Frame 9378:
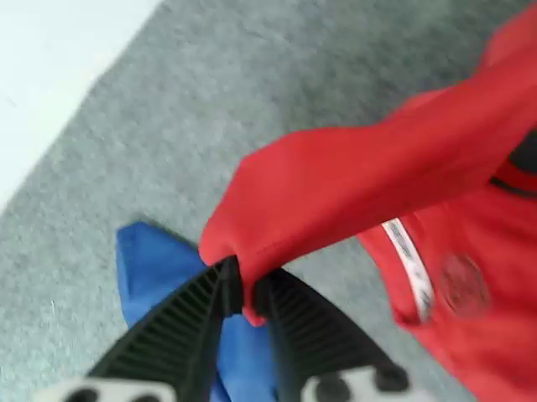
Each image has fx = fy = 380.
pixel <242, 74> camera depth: 273 mm
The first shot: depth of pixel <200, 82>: 287 mm
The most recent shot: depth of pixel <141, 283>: 266 mm
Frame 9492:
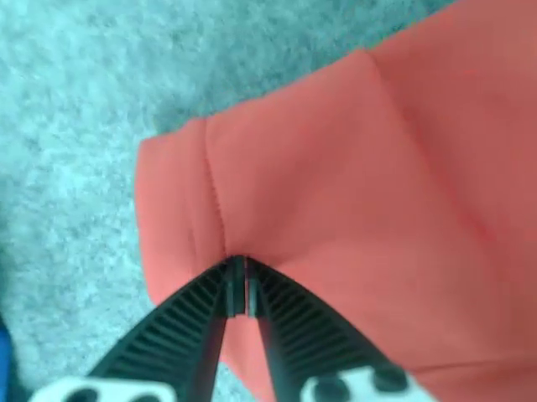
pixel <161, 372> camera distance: 80 mm
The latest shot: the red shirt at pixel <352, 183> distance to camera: 133 mm
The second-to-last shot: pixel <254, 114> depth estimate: 269 mm
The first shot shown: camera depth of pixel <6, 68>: 281 mm
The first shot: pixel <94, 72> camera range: 325 mm
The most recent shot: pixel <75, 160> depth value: 151 mm
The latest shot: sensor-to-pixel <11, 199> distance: 155 mm
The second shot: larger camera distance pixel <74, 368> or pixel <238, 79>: Pixel <74, 368>
